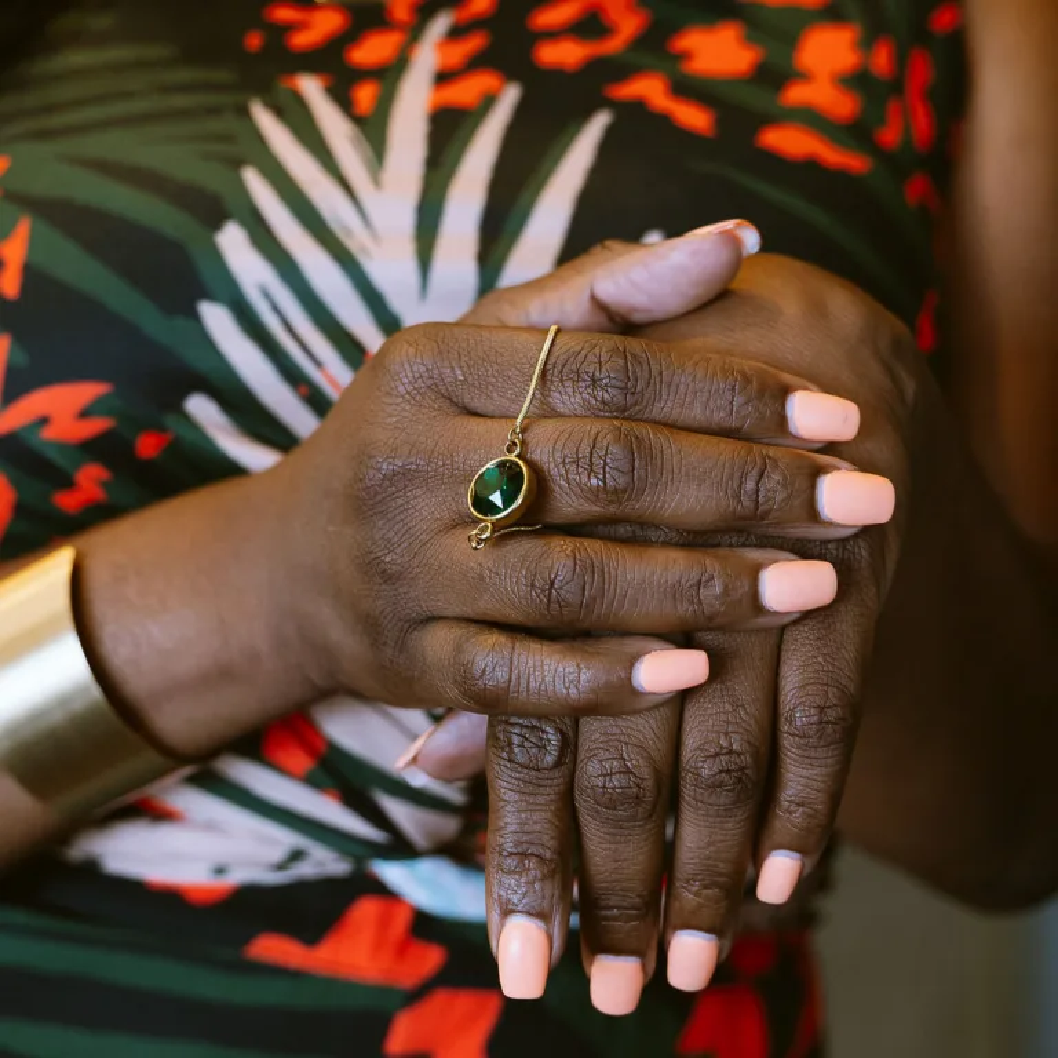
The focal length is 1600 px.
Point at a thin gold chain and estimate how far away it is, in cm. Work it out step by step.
Pixel: (529, 397)
Opposite edges: (509, 455), (555, 324)
Size in pixels = √((555 - 509)² + (455 - 324)²) = 139 px
Physical size ≈ 2.8 cm
Distance = focal length × physical size / size in pixels = 1600 × 2.8 / 139 = 32.2 cm
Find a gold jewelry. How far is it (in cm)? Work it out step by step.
Pixel: (506, 477)
Opposite edges: (484, 546), (555, 325)
Size in pixels = √((555 - 484)² + (546 - 325)²) = 232 px
Physical size ≈ 4.5 cm
Distance = focal length × physical size / size in pixels = 1600 × 4.5 / 232 = 31.0 cm
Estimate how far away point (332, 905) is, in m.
0.392
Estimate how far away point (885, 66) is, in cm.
40.6
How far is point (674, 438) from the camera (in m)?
0.319
